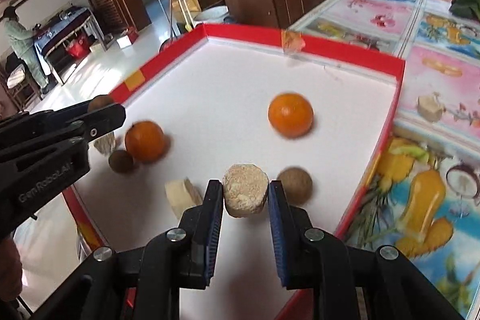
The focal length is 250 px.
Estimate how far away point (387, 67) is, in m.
0.200
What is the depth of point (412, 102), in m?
0.194
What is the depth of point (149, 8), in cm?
352.5
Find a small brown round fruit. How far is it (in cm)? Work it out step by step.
Pixel: (296, 180)
Edge pixels: (288, 167), (305, 202)
Size in pixels = √((305 - 288)² + (202 - 167)²) = 39 px
Physical size ≈ 2.3 cm
Depth = focal length · physical size / size in pixels = 250 · 2.3 / 39 = 14.7 cm
